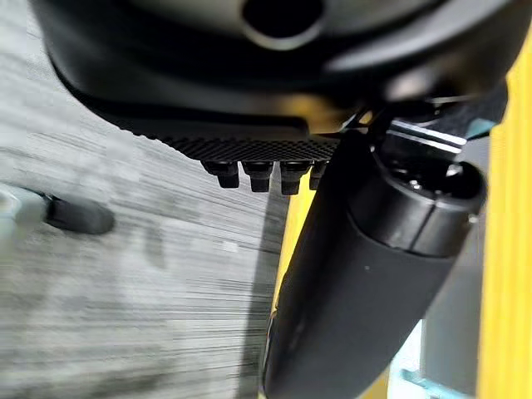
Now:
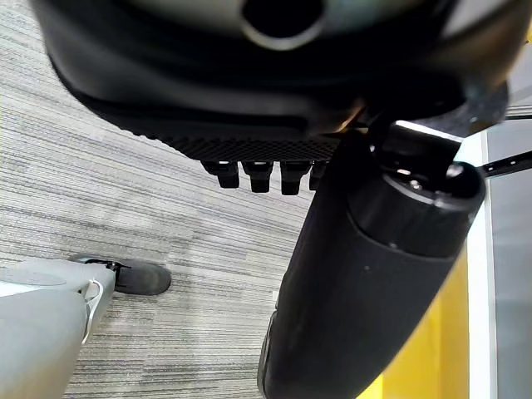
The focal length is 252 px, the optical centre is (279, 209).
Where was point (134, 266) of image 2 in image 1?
[72, 201]
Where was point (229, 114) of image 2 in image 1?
on the gripper
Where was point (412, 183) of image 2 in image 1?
on the gripper
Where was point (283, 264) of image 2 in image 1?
[235, 217]
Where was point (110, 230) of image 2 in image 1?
[45, 164]
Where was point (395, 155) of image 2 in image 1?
on the gripper
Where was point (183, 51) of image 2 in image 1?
on the gripper
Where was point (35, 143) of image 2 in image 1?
out of view
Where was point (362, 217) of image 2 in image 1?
on the gripper
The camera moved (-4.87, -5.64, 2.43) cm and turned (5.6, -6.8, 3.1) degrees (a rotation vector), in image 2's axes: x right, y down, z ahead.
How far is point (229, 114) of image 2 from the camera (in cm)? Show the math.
Same point in image 1: it moves with the camera, so can't triangulate
Estimated depth: about 6.2 cm
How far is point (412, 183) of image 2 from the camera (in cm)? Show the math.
Same point in image 1: it moves with the camera, so can't triangulate
Estimated depth: about 6.0 cm
